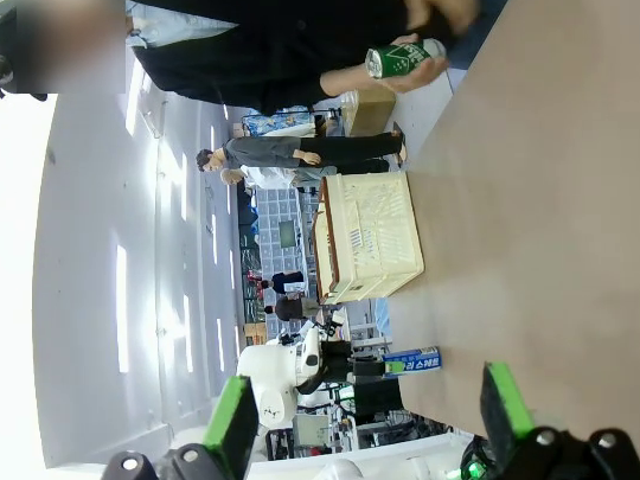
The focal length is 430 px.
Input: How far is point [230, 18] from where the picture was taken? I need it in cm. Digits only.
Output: 70.7
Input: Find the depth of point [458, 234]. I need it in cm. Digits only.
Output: 84.1
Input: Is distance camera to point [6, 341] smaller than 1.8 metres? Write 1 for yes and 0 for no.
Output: 0
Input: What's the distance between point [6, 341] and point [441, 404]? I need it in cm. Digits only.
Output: 289.3
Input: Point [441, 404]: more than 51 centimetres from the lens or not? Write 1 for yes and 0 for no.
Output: 1
